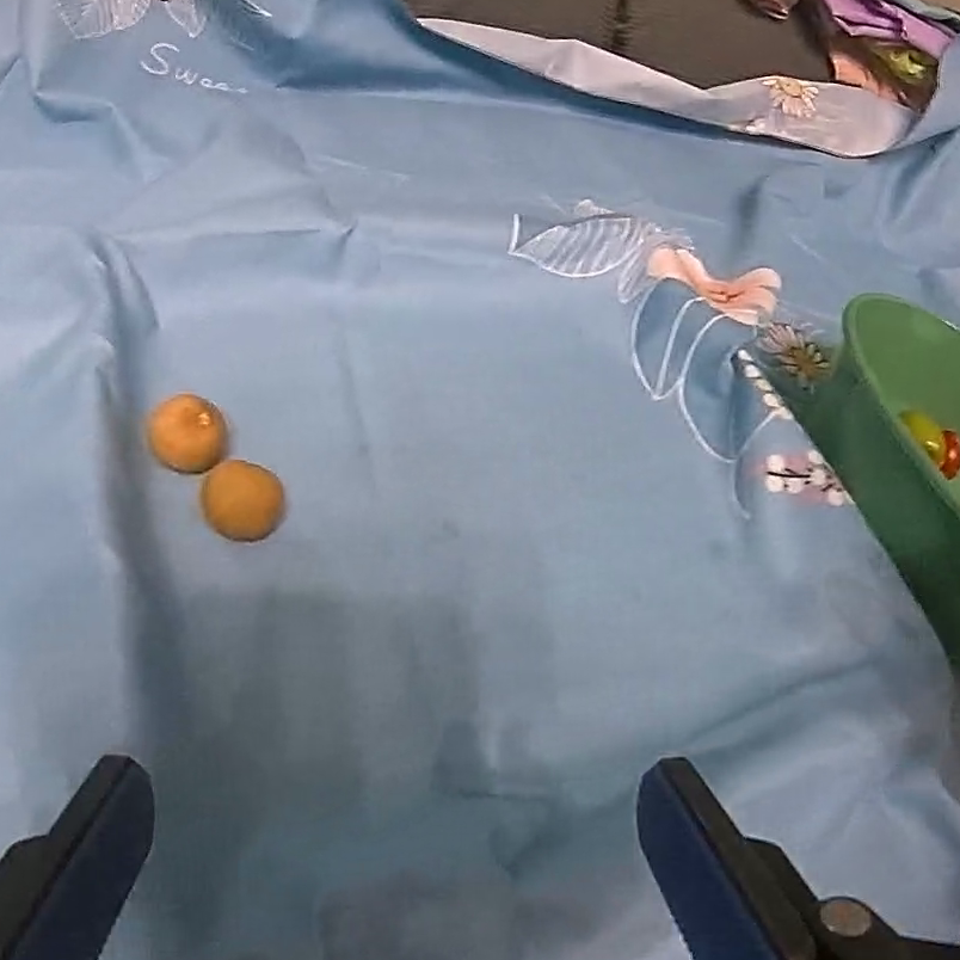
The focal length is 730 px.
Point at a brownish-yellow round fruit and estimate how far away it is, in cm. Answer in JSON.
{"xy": [239, 491], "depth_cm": 22.4}
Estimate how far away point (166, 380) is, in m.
0.267
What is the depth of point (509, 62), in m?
0.487
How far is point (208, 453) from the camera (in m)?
0.237
